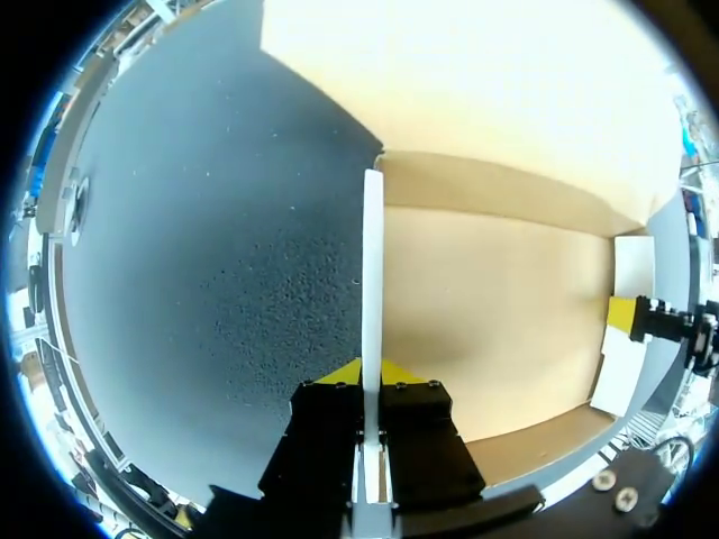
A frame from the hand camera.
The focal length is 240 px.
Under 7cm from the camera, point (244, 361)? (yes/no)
no

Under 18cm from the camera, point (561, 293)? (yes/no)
yes

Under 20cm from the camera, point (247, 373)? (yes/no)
yes

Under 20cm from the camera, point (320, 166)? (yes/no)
yes

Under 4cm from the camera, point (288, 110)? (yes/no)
no

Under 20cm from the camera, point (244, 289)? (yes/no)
yes

